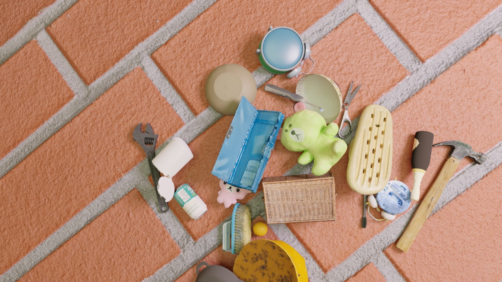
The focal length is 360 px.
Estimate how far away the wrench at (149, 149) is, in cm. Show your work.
Edges: (137, 125), (168, 209)
Real span parallel to the image plane: about 26.2 cm
Apparent span = sqrt((168 - 137)^2 + (209 - 125)^2) = 90 px
Depth = focal length * real span / apparent span = 360 * 26.2 / 90 = 104.8 cm
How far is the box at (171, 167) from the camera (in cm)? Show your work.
Edges: (184, 141), (158, 192)
Real span parallel to the image plane: about 15.8 cm
Apparent span = sqrt((184 - 158)^2 + (192 - 141)^2) = 57 px
Depth = focal length * real span / apparent span = 360 * 15.8 / 57 = 99.8 cm
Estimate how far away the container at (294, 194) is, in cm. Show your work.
Edges: (263, 195), (335, 195)
Real span parallel to the image plane: about 19.2 cm
Apparent span = 335 - 263 = 72 px
Depth = focal length * real span / apparent span = 360 * 19.2 / 72 = 96.0 cm
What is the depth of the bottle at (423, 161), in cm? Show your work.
Edges: (424, 131), (414, 200)
Real span parallel to the image plane: about 18.5 cm
Apparent span = sqrt((424 - 414)^2 + (200 - 131)^2) = 70 px
Depth = focal length * real span / apparent span = 360 * 18.5 / 70 = 95.1 cm
